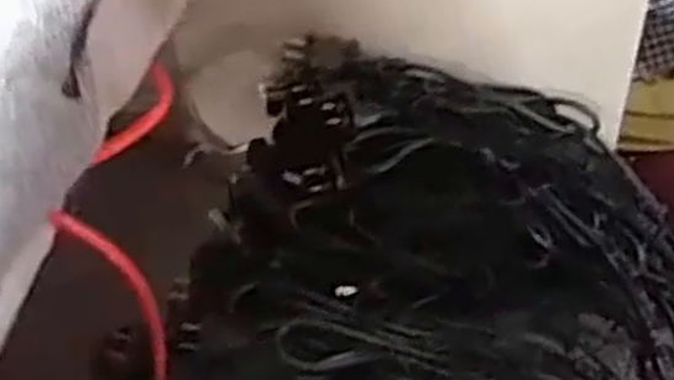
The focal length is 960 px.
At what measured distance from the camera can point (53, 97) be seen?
290mm

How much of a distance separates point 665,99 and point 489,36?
1.815 feet

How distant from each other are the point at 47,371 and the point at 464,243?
0.972 ft

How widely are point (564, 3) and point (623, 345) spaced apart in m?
0.24

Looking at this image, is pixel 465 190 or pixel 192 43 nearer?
pixel 465 190

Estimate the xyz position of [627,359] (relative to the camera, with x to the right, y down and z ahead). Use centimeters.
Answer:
(19.5, 11.4, 64.0)

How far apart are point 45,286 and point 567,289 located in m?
0.37

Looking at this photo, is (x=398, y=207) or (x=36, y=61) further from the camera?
(x=398, y=207)

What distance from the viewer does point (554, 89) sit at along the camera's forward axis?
0.71 metres

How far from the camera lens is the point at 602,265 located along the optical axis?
0.65m

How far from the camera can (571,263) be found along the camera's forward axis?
2.161 ft

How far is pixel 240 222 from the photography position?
2.221 ft

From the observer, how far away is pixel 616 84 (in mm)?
695

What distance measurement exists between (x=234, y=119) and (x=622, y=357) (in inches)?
14.64

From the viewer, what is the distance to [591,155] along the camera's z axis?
712 mm

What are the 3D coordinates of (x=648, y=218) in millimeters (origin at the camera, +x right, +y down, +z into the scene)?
(234, 21, 716)

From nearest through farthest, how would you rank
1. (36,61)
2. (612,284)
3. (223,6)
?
(36,61)
(612,284)
(223,6)

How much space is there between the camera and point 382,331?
609 mm

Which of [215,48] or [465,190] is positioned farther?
[215,48]

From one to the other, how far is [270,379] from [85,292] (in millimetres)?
168

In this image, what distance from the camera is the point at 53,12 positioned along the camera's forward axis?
0.29m

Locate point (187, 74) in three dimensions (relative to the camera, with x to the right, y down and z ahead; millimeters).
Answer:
(-123, -95, 800)

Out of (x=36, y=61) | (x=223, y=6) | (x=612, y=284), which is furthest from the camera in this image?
(x=223, y=6)
